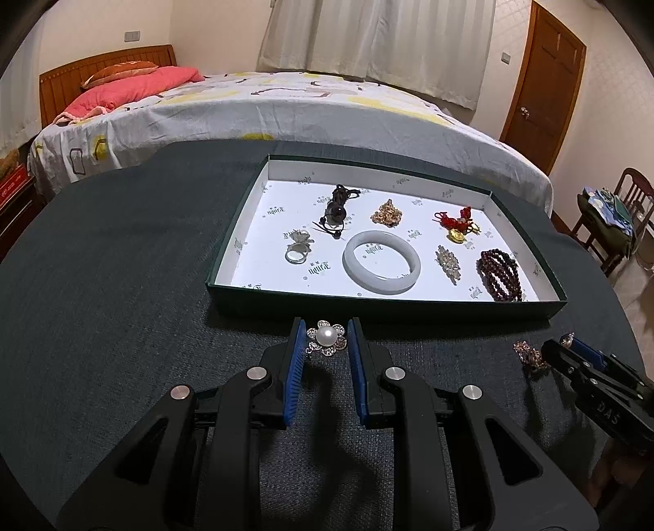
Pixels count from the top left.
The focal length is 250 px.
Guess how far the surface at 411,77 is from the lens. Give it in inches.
53.4
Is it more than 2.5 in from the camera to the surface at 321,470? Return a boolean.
True
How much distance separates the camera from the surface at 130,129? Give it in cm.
46.8
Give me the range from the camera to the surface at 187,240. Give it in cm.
21.3
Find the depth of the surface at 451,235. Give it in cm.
26.1
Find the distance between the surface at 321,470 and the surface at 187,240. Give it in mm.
217
